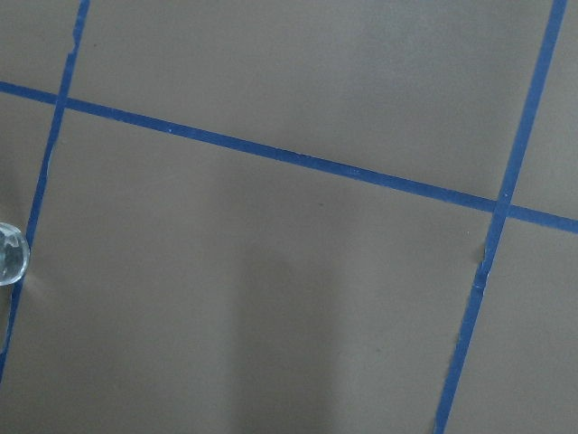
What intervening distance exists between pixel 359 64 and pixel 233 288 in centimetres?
22.1

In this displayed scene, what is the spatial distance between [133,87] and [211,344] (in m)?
0.24

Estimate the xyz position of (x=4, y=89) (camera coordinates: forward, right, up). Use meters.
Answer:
(0.401, -0.276, 0.122)

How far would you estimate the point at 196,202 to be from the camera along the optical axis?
374 mm

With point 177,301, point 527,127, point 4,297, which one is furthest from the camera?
point 4,297

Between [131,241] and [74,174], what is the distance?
0.08m

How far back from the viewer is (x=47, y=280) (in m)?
0.40

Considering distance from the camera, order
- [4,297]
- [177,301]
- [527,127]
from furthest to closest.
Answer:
[4,297]
[177,301]
[527,127]

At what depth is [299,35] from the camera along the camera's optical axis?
0.36 meters

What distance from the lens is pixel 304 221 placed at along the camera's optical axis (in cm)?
35.9

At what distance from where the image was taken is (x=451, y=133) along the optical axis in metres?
0.34

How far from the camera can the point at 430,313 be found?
0.34m

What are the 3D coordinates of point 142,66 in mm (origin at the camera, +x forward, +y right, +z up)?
(380, -135, 136)

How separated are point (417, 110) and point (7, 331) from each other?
0.43 m

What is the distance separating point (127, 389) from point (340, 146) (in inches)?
11.52

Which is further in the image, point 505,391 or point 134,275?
point 134,275

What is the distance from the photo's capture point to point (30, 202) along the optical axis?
1.307 ft

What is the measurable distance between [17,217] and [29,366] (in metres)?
0.14

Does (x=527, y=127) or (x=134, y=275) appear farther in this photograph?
(x=134, y=275)

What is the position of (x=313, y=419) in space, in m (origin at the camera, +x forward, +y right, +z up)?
(0.360, 0.020, -0.176)

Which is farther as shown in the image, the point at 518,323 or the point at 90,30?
the point at 90,30

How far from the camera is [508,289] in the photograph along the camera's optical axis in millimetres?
335

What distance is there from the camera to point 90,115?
388 mm
